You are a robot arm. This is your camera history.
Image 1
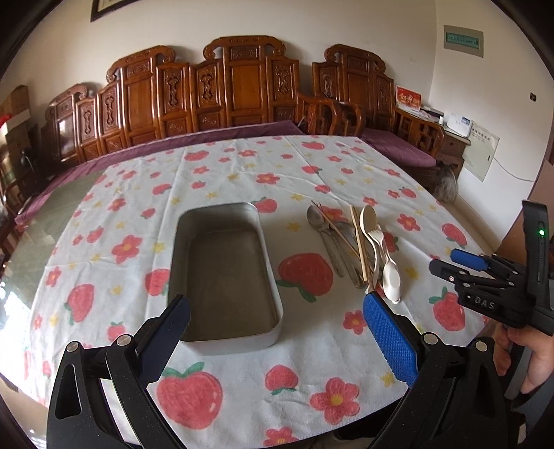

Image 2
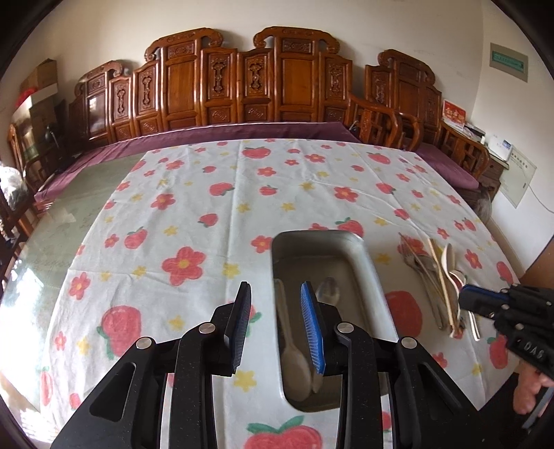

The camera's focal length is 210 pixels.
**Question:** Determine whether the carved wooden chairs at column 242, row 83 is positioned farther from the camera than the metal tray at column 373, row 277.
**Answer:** Yes

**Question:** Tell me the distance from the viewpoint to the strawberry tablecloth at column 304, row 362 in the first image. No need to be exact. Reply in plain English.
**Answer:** I'd say 0.21m.

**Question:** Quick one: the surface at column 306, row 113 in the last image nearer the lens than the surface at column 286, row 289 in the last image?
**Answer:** No

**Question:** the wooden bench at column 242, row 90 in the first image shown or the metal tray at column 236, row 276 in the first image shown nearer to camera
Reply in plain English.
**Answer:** That would be the metal tray.

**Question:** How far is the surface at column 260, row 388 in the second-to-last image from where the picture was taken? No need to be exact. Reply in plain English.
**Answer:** 0.18m or so.

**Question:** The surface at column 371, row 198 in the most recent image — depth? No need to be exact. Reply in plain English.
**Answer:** It's 0.42m away.

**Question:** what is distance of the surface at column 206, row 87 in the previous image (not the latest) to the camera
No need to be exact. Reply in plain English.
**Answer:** It's roughly 1.03m from the lens.

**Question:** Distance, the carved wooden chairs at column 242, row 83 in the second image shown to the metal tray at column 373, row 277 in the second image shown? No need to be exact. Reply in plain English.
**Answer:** I get 1.25m.

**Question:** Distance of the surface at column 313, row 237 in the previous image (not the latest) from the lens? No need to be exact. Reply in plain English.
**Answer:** The surface at column 313, row 237 in the previous image (not the latest) sits about 0.35m away.

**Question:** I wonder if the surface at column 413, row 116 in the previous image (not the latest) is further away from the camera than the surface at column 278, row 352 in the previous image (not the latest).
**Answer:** Yes

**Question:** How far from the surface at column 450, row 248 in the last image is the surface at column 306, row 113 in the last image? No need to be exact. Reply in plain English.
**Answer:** 1.14m or so.

